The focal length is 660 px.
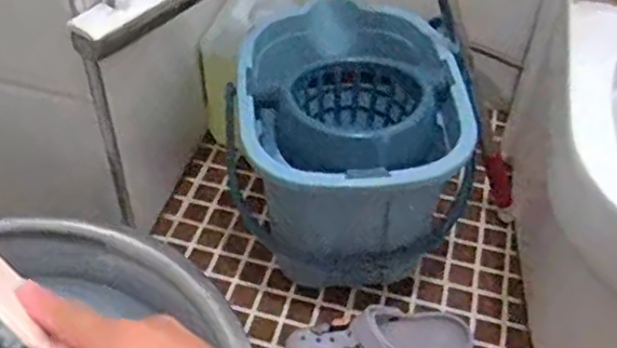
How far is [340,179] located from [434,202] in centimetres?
36.0

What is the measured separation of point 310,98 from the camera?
91.7 centimetres

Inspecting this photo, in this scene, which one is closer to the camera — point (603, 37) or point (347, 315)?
point (603, 37)

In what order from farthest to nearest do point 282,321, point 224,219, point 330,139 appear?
point 224,219
point 282,321
point 330,139

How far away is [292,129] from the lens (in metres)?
0.858

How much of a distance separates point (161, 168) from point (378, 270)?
1.317 ft

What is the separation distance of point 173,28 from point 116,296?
0.424m

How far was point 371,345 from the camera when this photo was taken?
0.850 m

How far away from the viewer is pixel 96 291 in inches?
34.06

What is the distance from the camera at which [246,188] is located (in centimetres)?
110.2

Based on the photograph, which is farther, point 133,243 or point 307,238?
point 307,238

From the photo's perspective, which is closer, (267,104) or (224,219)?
(267,104)

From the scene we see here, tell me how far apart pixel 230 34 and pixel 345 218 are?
345mm

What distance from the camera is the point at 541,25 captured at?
1083 mm

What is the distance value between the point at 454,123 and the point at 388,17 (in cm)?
25.3

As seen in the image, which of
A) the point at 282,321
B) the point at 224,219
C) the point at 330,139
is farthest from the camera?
the point at 224,219

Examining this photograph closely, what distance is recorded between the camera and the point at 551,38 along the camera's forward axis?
3.591ft

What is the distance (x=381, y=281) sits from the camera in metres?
0.992

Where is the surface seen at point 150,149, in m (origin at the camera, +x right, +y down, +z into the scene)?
(-0.261, -0.040, 1.092)

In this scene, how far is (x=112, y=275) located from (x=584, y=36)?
0.690 m

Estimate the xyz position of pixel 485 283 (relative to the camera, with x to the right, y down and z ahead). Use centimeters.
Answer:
(26.9, 16.7, 102.3)

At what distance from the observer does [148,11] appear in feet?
2.370

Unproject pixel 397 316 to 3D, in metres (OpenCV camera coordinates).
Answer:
(0.119, 0.191, 0.905)
